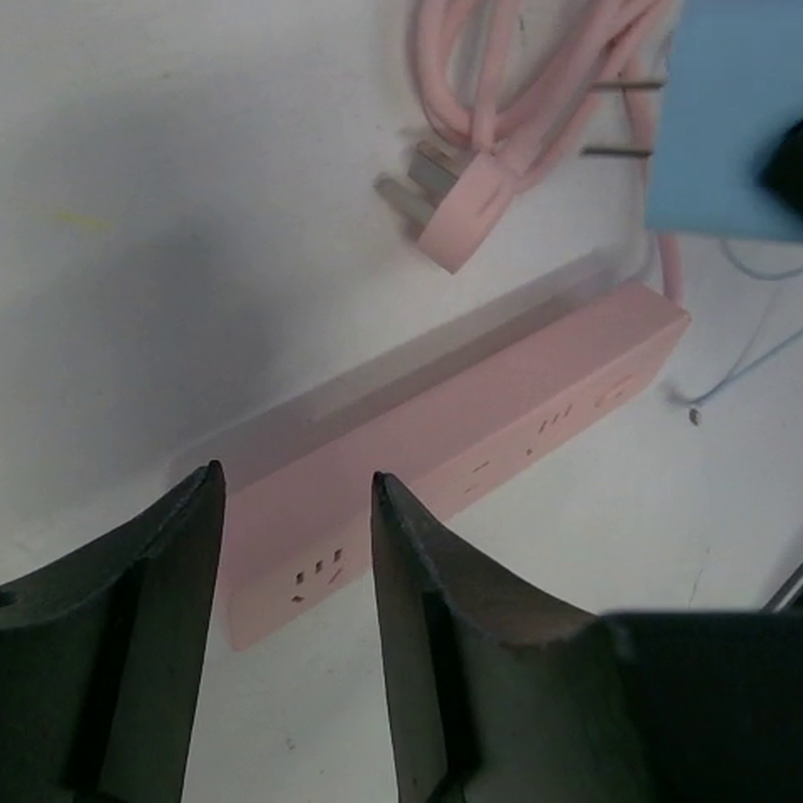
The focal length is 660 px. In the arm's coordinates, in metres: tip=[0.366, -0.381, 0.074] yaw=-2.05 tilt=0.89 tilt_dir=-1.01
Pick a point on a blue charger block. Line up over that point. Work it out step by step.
Blue charger block: at (750, 117)
Going straight down, the gripper lands at: (202, 440)
Error right in the image ≈ 0.057 m
Error up in the image ≈ 0.073 m
Image right, in the arm's axes = (cos(yaw), sin(yaw)) = (cos(-2.05), sin(-2.05)) = (-0.461, -0.887)
Image up, in the arm's axes = (-sin(yaw), cos(yaw)) = (0.887, -0.461)
Move = error right × image right + error up × image up = 0.057 × (-0.461, -0.887) + 0.073 × (0.887, -0.461) = (0.038, -0.084) m
New position = tip + move = (0.366, -0.381) + (0.038, -0.084) = (0.404, -0.465) m
Distance to move = √(0.038² + (-0.084)²) = 0.092 m
Lined up before moving (within 0.02 m)? 0.092 ≥ 0.02, so no
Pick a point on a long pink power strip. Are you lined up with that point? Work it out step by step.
Long pink power strip: at (491, 419)
Going straight down, the gripper lands at: (202, 440)
Error right in the image ≈ 0.081 m
Error up in the image ≈ 0.005 m
Image right, in the arm's axes = (cos(yaw), sin(yaw)) = (cos(-2.05), sin(-2.05)) = (-0.461, -0.887)
Image up, in the arm's axes = (-sin(yaw), cos(yaw)) = (0.887, -0.461)
Move = error right × image right + error up × image up = 0.081 × (-0.461, -0.887) + 0.005 × (0.887, -0.461) = (-0.033, -0.074) m
New position = tip + move = (0.366, -0.381) + (-0.033, -0.074) = (0.333, -0.455) m
Distance to move = √((-0.033)² + (-0.074)²) = 0.081 m
Lined up (within 0.02 m)? 0.081 ≥ 0.02, so no
